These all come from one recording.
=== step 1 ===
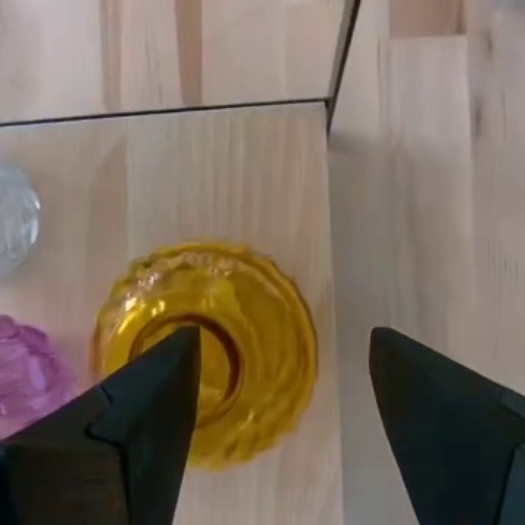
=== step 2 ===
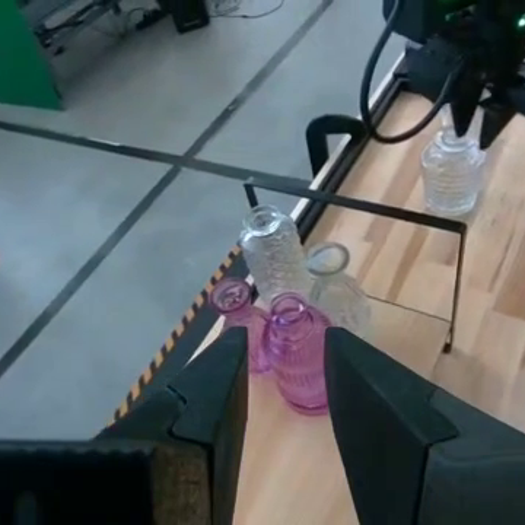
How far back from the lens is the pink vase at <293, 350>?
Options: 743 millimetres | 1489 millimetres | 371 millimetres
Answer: 371 millimetres
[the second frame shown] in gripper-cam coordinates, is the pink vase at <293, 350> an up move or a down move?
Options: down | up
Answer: down
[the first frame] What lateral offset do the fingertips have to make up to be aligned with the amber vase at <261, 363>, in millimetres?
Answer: 7 millimetres to the left.
